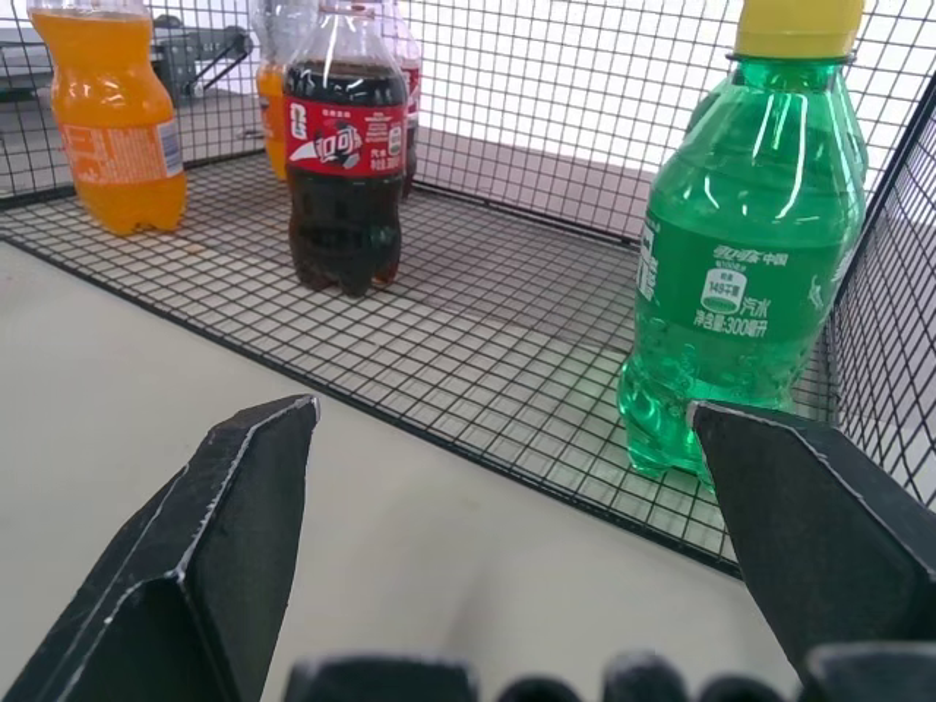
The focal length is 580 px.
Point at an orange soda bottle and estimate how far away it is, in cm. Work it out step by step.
Location: (111, 106)
Edge pixels: (59, 125), (168, 99)
Span in pixels = √((168 − 59)² + (125 − 99)²) = 112 px
Physical span ≈ 6.0 cm
Depth = focal length × physical span ÷ span in pixels = 580 × 6.0 ÷ 112 = 31.1 cm
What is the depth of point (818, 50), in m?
0.15
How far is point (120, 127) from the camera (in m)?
0.32
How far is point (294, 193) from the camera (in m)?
0.29
